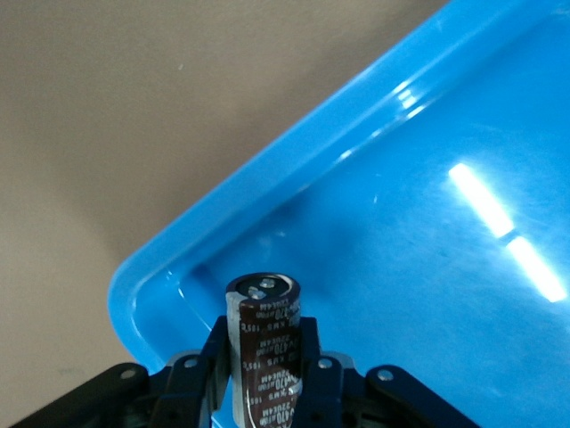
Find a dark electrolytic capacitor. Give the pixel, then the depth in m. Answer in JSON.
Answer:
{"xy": [263, 342], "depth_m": 0.127}

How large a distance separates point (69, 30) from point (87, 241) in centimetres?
10.6

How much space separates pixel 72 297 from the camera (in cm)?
20.6

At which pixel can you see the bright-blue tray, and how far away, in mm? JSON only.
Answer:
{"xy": [294, 147], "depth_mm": 124}

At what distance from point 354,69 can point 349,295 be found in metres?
0.104

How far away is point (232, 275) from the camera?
0.584 ft

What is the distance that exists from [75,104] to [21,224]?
81mm

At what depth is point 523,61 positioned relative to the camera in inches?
5.08

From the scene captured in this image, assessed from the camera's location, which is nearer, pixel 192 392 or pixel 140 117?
pixel 192 392

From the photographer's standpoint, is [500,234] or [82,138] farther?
[82,138]

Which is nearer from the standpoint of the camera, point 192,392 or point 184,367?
point 192,392

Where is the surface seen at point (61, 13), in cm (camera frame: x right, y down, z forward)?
(-10.4, -9.4, 15.7)

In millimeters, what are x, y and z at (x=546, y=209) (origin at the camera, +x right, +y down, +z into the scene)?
(109, -4, 144)

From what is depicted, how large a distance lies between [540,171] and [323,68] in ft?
0.324

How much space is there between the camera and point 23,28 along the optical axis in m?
0.163

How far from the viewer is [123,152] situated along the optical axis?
172 millimetres

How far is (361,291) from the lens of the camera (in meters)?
0.169

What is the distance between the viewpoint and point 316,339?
0.138m

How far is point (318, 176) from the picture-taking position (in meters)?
0.152
